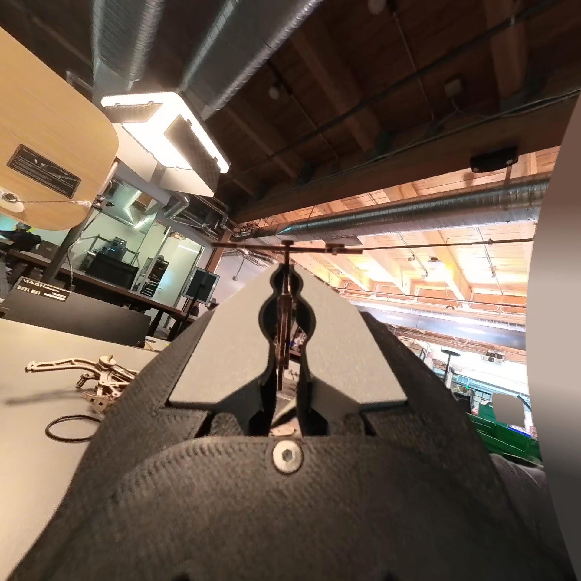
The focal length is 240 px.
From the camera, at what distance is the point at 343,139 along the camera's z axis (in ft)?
10.366

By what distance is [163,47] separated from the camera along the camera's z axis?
106.61 inches

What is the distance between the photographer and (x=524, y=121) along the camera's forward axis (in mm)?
1886

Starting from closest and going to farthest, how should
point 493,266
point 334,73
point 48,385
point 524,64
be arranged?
point 48,385
point 524,64
point 334,73
point 493,266

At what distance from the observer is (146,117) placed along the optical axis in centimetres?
48.1

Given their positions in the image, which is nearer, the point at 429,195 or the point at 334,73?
the point at 334,73

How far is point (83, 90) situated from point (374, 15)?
3.803 metres

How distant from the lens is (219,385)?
0.224ft

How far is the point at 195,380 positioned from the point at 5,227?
7083 millimetres

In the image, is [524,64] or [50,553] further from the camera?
[524,64]

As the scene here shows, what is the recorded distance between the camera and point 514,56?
5.500ft

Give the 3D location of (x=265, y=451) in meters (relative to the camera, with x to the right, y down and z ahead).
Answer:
(-0.005, 0.034, 0.051)

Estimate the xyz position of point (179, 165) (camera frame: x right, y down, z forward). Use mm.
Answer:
(-319, -360, 702)

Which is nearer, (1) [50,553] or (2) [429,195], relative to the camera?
(1) [50,553]

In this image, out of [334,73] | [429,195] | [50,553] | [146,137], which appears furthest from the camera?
[429,195]

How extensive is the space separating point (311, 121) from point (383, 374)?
3.691 meters

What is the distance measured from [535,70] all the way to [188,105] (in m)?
2.839

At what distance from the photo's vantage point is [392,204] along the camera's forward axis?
297.1 cm

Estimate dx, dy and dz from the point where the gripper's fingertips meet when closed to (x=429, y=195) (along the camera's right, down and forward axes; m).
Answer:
(1.522, -1.029, 2.521)

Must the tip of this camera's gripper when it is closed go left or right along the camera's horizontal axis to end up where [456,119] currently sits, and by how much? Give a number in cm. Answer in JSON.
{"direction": "right", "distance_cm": 158.9}

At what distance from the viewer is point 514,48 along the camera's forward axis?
164.3 centimetres

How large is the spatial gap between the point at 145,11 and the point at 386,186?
2.637m

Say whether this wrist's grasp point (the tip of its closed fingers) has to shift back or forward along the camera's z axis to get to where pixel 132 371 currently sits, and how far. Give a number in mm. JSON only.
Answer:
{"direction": "forward", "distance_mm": 146}

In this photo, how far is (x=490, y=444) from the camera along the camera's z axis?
3.019ft

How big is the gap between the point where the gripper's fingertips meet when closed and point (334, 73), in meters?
2.938

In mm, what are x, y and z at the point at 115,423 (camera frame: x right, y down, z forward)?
(-43, 32, 59)

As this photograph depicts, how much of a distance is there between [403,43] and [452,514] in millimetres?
3056
